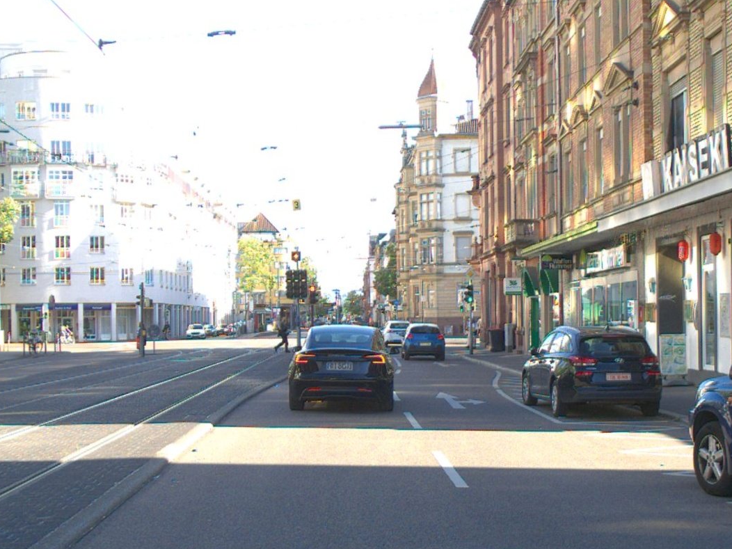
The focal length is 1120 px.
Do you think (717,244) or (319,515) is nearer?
(319,515)

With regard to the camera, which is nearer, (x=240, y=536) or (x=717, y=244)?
(x=240, y=536)

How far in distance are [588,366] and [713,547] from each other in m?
10.2

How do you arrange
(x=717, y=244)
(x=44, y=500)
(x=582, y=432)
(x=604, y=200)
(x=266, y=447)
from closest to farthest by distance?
(x=44, y=500) < (x=266, y=447) < (x=582, y=432) < (x=717, y=244) < (x=604, y=200)

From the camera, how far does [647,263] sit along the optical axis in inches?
1138

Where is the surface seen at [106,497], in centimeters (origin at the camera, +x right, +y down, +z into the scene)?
(-218, 179, 950)

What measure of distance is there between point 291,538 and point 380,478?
131 inches

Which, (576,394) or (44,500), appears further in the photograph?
(576,394)

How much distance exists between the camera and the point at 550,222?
142 feet

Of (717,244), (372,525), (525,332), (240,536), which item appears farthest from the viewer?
(525,332)

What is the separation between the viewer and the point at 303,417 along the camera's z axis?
60.1 ft

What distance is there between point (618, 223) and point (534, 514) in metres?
18.5

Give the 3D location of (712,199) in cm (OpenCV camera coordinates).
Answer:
(652, -135, 2096)

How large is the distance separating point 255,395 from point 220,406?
11.9 feet

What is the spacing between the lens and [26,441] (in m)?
14.5

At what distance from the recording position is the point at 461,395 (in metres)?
24.3

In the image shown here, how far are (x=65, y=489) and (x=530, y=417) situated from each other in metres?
10.3

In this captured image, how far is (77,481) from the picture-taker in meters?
10.6

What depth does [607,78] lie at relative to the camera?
33.2 meters

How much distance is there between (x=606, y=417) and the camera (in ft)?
60.8

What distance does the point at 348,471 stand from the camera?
39.1ft

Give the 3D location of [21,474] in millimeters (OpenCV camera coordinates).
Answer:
(-3461, 1916, 11407)

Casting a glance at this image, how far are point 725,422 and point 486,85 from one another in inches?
2024
